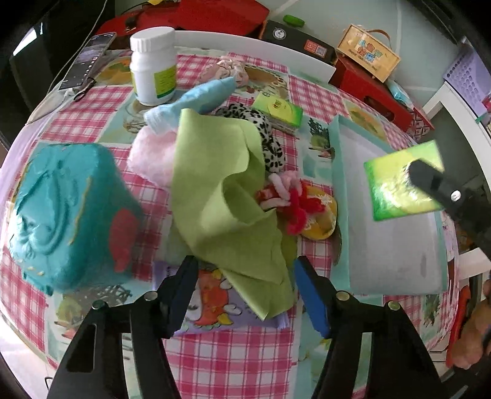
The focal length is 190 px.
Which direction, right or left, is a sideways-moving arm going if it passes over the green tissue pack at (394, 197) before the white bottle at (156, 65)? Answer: left
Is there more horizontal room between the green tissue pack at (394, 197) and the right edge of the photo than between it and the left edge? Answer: no
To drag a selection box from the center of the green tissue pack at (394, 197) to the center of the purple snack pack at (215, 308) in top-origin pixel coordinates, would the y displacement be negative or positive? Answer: positive
